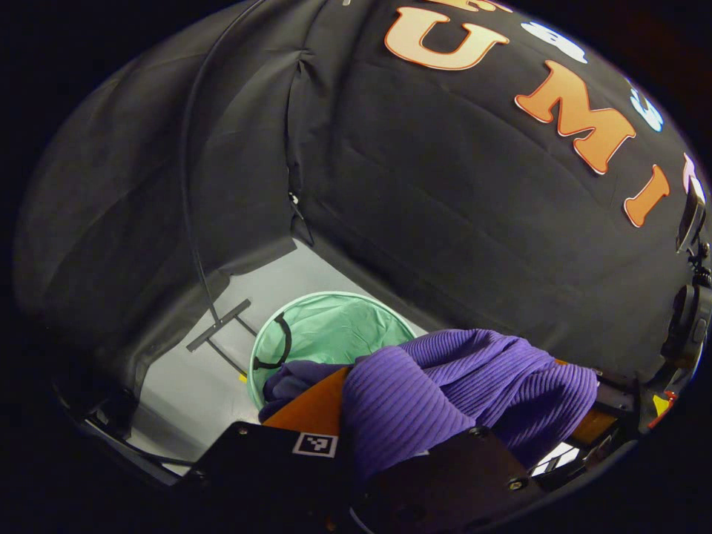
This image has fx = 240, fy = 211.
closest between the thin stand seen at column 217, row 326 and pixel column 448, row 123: pixel column 448, row 123
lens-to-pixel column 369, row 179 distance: 71 cm
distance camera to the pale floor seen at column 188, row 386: 55 cm
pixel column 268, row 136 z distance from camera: 64 cm
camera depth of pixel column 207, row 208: 61 cm
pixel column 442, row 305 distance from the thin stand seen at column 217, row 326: 85 cm
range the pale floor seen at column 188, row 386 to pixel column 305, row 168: 98 cm
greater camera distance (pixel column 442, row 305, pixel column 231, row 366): pixel column 442, row 305
